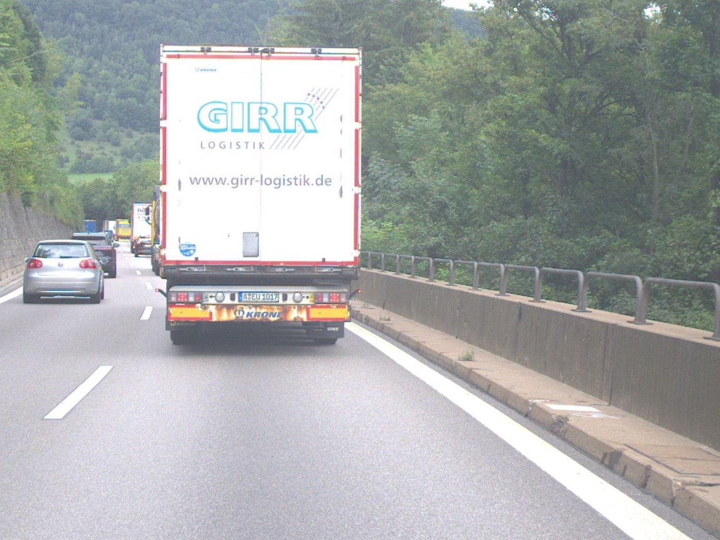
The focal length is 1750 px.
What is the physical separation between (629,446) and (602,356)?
13.6ft

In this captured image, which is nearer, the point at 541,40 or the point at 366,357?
the point at 366,357

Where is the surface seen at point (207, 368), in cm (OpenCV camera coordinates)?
(-183, 117, 2092)

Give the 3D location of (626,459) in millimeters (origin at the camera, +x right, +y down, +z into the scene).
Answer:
(1774, 1248, 11679)

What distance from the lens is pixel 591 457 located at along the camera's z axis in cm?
1247

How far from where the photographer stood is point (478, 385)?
18.6m

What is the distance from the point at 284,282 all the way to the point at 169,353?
99.6 inches

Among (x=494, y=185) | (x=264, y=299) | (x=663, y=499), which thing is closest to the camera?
(x=663, y=499)

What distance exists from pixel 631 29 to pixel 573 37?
6001 mm

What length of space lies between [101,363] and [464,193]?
37.2 meters

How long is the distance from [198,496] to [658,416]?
472 cm

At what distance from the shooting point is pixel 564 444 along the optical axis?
1330cm

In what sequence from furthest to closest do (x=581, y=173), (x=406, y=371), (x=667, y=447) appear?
1. (x=581, y=173)
2. (x=406, y=371)
3. (x=667, y=447)

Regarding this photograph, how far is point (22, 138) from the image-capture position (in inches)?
2690

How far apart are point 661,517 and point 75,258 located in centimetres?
2942

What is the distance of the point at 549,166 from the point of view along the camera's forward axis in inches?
1686

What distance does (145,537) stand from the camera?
902 centimetres

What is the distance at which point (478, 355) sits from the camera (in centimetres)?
2140

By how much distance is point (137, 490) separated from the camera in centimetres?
1069

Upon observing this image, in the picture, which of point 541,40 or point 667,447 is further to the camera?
point 541,40

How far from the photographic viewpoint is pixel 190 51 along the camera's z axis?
841 inches

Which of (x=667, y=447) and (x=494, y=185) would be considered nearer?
(x=667, y=447)

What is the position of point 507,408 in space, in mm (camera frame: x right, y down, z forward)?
(1355, 1264, 16086)
